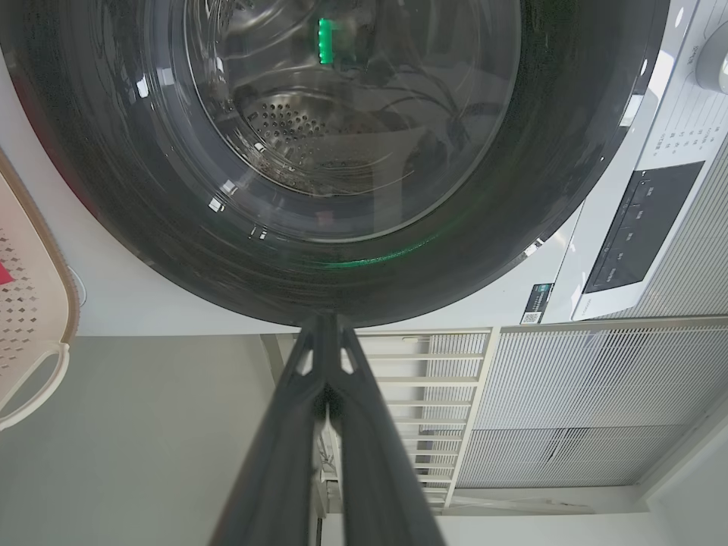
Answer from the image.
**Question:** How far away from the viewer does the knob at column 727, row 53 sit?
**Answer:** Close to 308 millimeters.

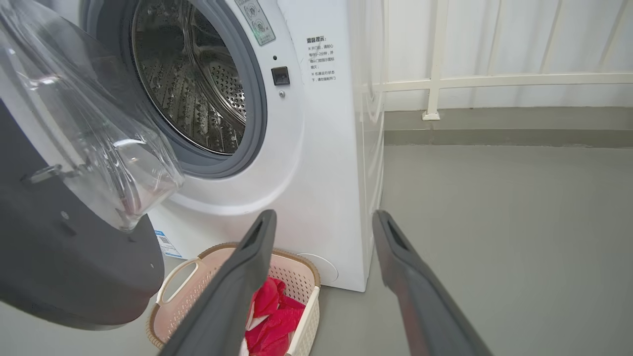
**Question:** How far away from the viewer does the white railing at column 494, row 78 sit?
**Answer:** Close to 940 millimeters.

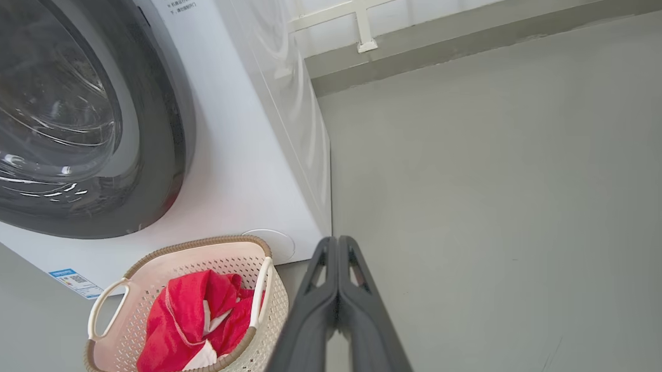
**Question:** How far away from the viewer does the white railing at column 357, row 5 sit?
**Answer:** Close to 1084 millimeters.

